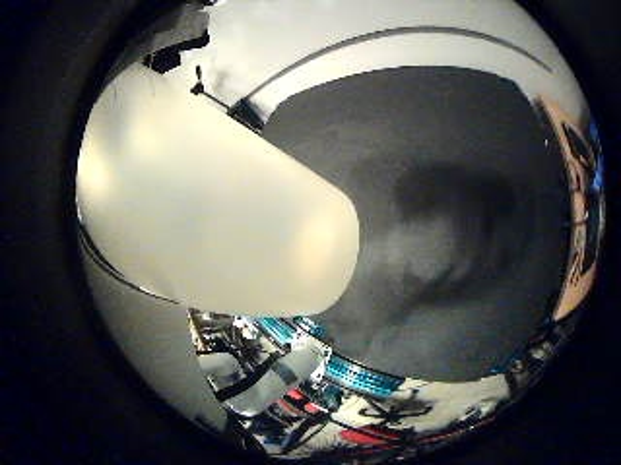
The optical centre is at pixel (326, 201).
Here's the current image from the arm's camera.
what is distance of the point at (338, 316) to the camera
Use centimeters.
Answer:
I'd estimate 26.6 centimeters.
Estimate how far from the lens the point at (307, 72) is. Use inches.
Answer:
It's 21.9 inches away.
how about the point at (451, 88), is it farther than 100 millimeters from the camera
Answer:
yes
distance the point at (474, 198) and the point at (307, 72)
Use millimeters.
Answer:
816 millimeters or so.
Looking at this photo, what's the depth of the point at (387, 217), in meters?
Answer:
I'd say 0.287 meters.
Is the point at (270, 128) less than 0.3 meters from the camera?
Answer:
no
